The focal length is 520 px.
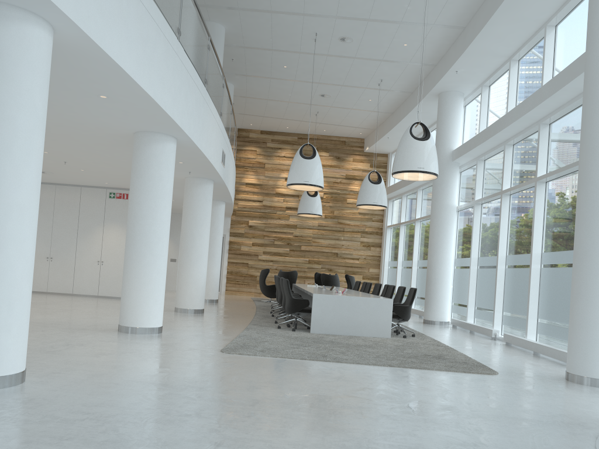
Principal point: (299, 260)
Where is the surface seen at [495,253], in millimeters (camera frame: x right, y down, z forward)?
(4458, -159, 11819)

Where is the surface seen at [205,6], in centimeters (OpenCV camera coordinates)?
(-204, -549, 1119)

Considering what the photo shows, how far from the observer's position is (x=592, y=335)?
6.27 m

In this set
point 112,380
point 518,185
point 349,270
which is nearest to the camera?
point 112,380

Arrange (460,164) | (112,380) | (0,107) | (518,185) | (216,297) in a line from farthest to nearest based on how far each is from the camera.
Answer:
(216,297)
(460,164)
(518,185)
(112,380)
(0,107)

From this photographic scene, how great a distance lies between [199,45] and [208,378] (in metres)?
5.86

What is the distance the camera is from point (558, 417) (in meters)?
4.61

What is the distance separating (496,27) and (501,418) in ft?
27.8

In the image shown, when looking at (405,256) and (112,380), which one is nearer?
(112,380)

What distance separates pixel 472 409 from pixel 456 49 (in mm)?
9667

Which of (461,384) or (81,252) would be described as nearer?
(461,384)

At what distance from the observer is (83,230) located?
14480 millimetres

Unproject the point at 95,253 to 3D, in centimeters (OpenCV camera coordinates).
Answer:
(-569, -19, 1448)

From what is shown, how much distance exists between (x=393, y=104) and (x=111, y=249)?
9764 mm

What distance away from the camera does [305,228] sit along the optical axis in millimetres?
20896

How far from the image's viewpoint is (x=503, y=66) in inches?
461

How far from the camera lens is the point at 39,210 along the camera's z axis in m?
14.5

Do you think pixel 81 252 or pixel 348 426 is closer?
pixel 348 426

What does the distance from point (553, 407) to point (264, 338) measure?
178 inches

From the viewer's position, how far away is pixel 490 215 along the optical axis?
12240mm

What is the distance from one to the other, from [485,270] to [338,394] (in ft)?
27.9

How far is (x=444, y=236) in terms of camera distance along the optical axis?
532 inches

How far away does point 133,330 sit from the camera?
786cm
